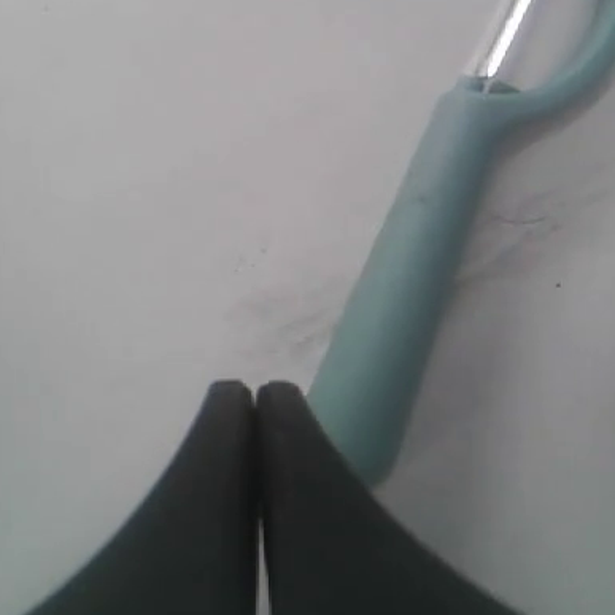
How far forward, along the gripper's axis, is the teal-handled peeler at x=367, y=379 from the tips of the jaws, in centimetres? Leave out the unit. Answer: 5.1
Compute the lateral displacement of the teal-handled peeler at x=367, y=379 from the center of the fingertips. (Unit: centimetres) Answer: right 2.7
